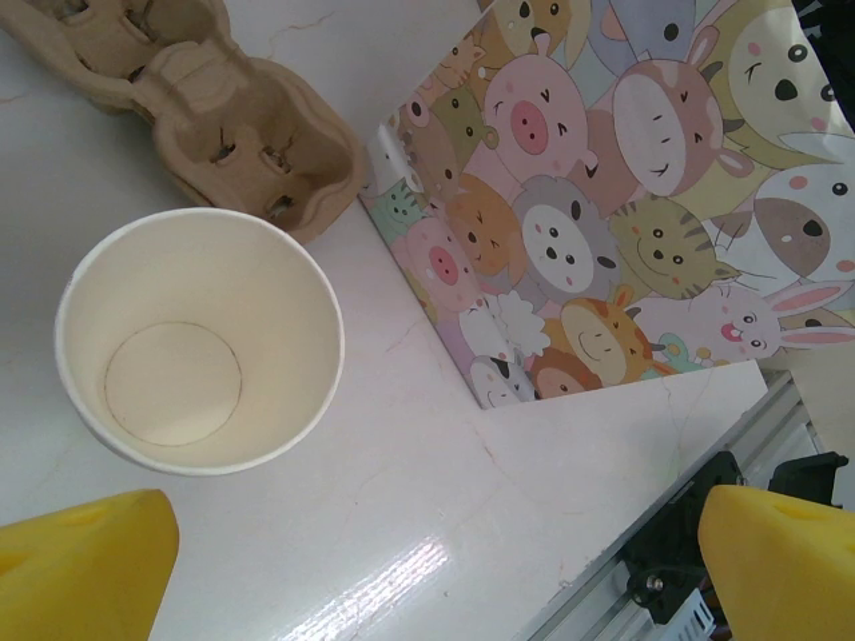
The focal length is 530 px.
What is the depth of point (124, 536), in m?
0.080
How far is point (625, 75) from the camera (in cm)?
20.0
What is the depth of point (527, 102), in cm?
24.0
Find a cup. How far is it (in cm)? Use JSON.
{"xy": [201, 330], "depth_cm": 26.5}
